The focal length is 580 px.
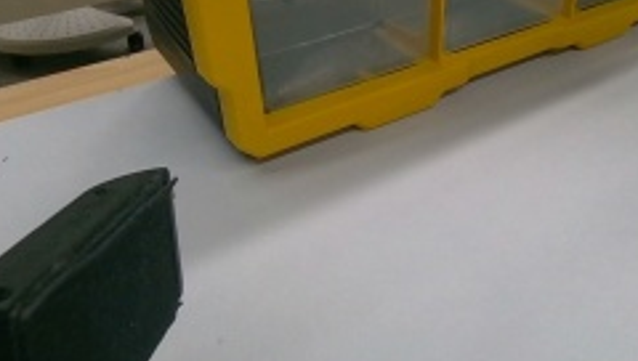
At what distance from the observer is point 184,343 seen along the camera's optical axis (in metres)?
0.230

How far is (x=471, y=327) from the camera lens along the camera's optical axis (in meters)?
0.222

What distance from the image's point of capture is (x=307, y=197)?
293 millimetres

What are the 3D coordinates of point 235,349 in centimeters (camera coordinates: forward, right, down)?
(22.5, -3.1, 6.4)

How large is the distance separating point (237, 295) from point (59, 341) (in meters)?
0.183

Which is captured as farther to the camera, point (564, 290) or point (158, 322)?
point (564, 290)

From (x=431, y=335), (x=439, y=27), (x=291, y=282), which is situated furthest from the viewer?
(x=439, y=27)

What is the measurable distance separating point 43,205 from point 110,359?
0.834 feet

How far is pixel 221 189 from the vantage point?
0.995 ft

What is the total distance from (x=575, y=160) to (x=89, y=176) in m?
0.261

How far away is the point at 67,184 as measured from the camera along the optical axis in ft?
1.041

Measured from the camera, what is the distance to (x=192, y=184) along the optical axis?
1.014 ft

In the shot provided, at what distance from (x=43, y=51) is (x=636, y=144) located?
1229mm

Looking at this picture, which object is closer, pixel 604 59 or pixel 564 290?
pixel 564 290

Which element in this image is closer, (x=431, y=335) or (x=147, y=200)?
(x=147, y=200)

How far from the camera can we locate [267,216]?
28.4cm

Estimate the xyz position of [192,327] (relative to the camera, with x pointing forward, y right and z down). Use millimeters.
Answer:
(235, -48, 57)

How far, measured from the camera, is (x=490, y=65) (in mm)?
364

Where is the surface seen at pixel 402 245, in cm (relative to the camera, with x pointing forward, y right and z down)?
(26.1, 3.9, 2.9)

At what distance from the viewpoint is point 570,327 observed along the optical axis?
216 millimetres

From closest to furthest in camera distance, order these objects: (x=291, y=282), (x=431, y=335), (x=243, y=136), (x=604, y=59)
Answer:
1. (x=431, y=335)
2. (x=291, y=282)
3. (x=243, y=136)
4. (x=604, y=59)

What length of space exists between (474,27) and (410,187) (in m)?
0.132

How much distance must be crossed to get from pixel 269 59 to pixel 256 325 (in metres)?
0.134
